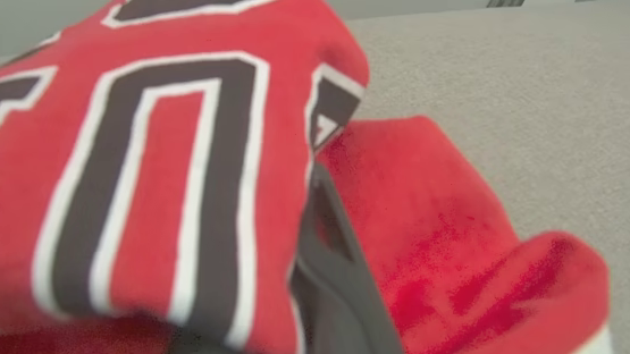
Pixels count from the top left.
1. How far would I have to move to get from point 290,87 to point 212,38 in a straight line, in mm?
They're about 17 millimeters apart.
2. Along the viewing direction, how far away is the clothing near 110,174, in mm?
It's 76 millimeters away.
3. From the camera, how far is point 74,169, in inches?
Roughly 3.0 inches.
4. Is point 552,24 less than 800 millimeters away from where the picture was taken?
Yep
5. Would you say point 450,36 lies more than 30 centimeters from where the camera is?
Yep
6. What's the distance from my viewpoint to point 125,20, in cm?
Maybe 10.1 centimeters.
